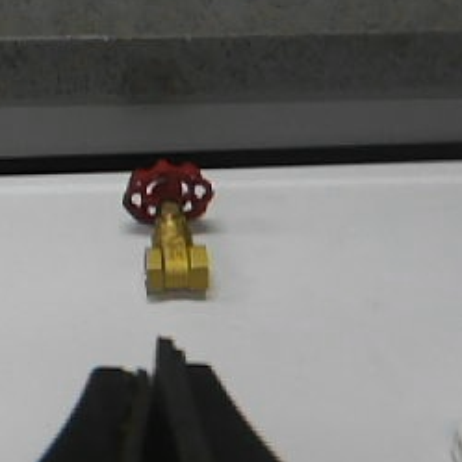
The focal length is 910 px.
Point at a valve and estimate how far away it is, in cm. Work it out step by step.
Position in the image: (169, 193)
Edges: (167, 162), (167, 290)
Apparent size = 290 − 162 = 128 px
Actual size ≈ 7.3 cm
Distance = focal length × actual size / apparent size = 910 × 7.3 / 128 = 51.9 cm
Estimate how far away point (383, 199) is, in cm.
56.2
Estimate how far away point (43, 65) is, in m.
0.535
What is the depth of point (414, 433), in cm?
41.8
